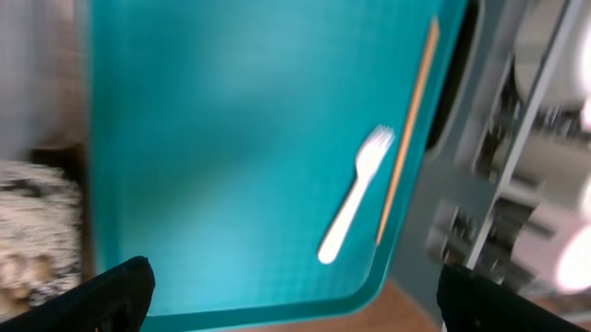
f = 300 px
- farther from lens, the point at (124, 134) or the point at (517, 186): point at (517, 186)
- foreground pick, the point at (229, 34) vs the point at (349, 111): point at (229, 34)
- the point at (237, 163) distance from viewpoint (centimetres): 27.7
